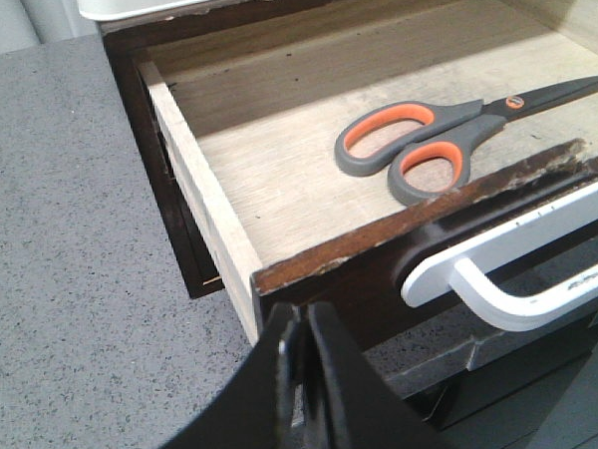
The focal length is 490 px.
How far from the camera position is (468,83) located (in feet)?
1.16

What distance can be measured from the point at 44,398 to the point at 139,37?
9.41 inches

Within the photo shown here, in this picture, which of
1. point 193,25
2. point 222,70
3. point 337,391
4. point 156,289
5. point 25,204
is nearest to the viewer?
point 337,391

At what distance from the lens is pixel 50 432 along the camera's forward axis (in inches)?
12.26

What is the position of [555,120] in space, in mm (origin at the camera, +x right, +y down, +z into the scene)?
(169, -69, 322)

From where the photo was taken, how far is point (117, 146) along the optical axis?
0.51m

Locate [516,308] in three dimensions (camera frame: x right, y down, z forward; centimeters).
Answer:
(7.3, 2.8, 16.8)

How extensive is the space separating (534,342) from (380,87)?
0.22 m

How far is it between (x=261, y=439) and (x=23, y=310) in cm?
37.0

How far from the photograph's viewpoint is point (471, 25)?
15.52 inches

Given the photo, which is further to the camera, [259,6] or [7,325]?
[7,325]

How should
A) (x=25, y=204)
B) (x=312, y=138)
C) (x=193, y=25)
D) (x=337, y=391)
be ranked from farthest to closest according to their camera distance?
(x=25, y=204) → (x=312, y=138) → (x=193, y=25) → (x=337, y=391)

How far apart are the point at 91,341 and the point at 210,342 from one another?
8.5 centimetres

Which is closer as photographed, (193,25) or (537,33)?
(193,25)

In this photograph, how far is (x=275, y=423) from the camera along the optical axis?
2.72 inches

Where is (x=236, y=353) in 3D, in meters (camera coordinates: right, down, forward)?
(-0.042, 0.088, 0.342)

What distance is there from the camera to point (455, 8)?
0.41m

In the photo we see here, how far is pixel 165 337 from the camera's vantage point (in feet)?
1.16

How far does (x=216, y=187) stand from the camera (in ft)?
0.63

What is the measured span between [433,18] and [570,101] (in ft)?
0.43

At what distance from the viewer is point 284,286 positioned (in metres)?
0.15

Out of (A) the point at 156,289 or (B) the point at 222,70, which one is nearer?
(B) the point at 222,70

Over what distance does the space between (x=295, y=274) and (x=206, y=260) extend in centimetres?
20.8
